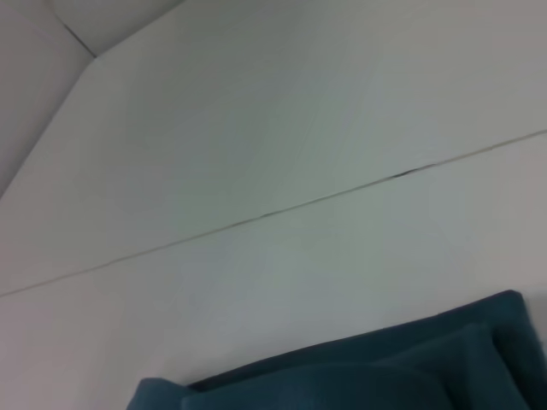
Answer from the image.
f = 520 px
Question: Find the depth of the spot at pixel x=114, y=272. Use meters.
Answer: Around 0.482 m.

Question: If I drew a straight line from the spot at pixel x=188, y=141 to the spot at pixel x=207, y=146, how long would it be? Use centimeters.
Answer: Around 4.3 cm.

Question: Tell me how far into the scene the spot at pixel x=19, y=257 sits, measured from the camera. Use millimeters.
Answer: Around 643 mm.

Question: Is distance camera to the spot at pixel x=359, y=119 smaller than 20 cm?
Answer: Nope.

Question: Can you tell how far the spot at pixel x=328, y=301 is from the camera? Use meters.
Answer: Around 0.310 m.

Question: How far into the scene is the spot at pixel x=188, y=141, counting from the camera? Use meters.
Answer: Around 0.566 m.

